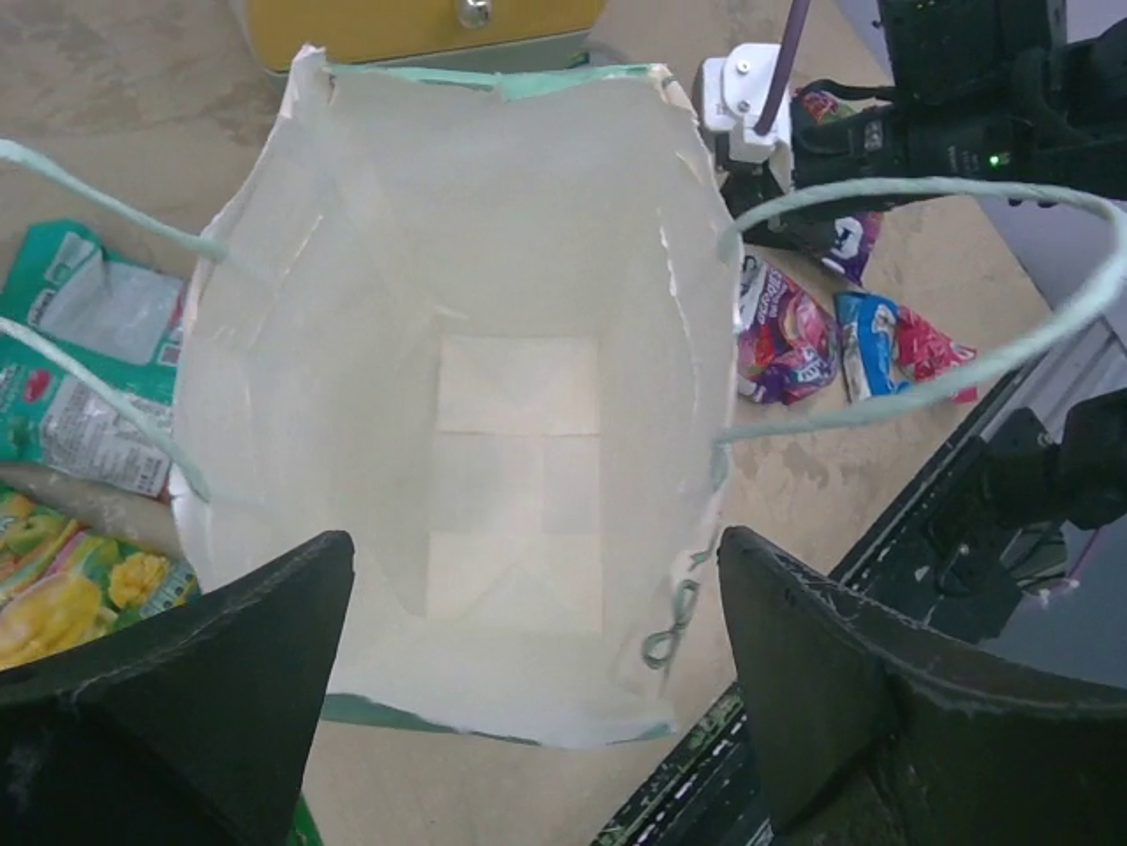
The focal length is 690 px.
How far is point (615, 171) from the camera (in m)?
0.238
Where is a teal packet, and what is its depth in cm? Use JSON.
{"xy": [111, 312], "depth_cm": 36.6}
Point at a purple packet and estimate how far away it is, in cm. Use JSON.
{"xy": [788, 339], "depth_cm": 50.6}
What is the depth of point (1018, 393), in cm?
67.0
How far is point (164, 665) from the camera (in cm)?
7.9
